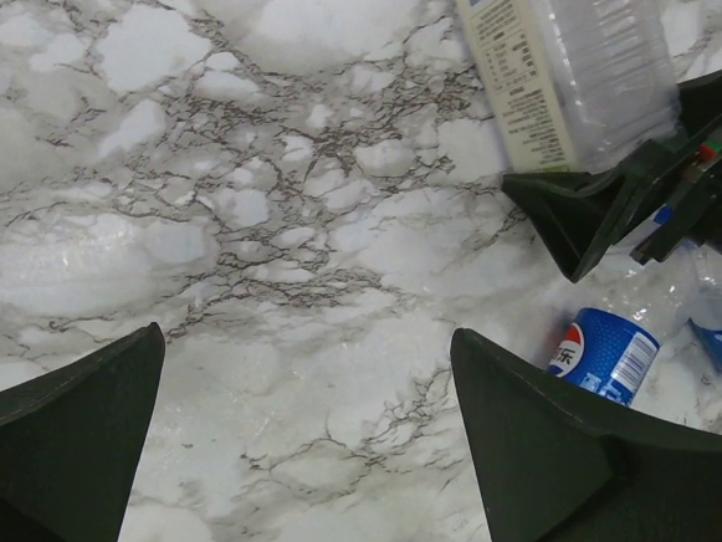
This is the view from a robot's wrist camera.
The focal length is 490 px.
**Could you work out how far sideways the hand has to go to line up with the blue label located at column 604, row 356, in cm? Roughly is fine. Tell me briefly.**
It comes to 18 centimeters right.

**fingertips to the blue label located at column 604, row 356, forward component along the tool axis only, in cm? Roughly is fine. Tell me briefly.**
Looks like 7 centimeters.

